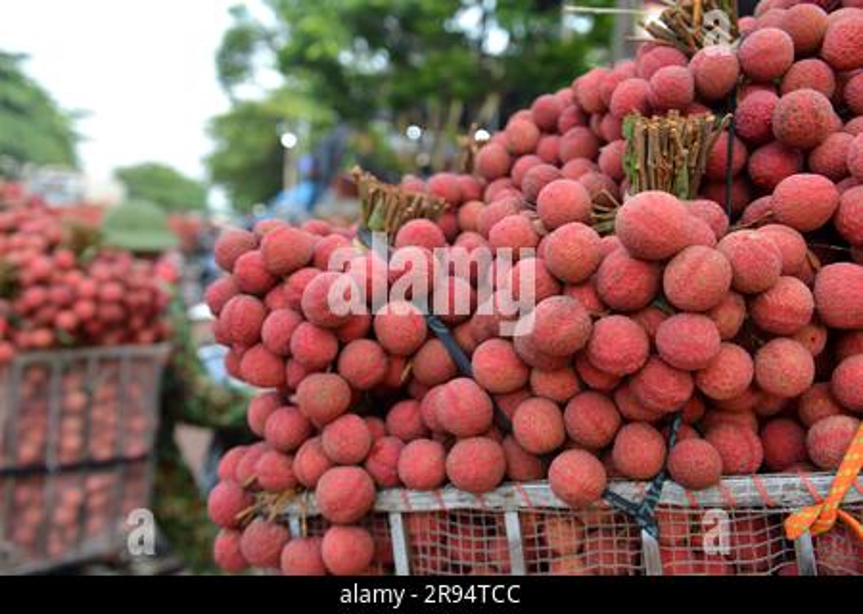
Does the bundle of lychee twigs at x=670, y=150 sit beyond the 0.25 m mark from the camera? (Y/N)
Y
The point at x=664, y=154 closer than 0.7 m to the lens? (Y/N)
Y
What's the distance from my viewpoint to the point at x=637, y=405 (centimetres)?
Depth: 47.6 cm.
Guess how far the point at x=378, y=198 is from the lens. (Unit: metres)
Maybe 0.602 m.
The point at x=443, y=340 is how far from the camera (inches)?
Depth: 20.8 in.
